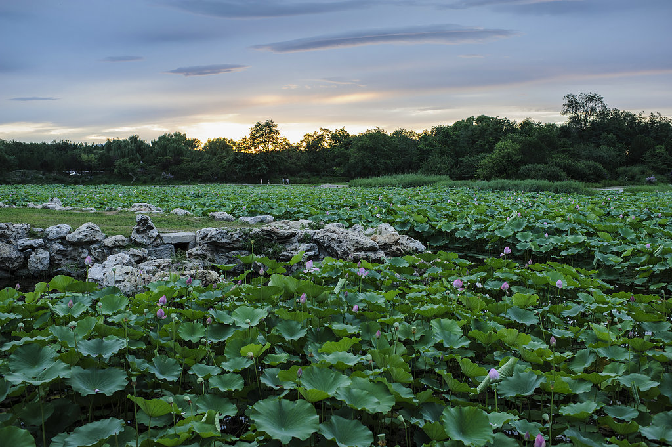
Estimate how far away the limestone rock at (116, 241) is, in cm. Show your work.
Endpoints: (102, 241), (130, 240)
Actual size ≈ 40.9 cm
Size in the image = √((130 - 102)² + (241 - 240)²) = 28 px
Focal length ≈ 440 px
Depth = focal length × actual size / size in the image = 440 × 40.9 / 28 = 642.7 cm
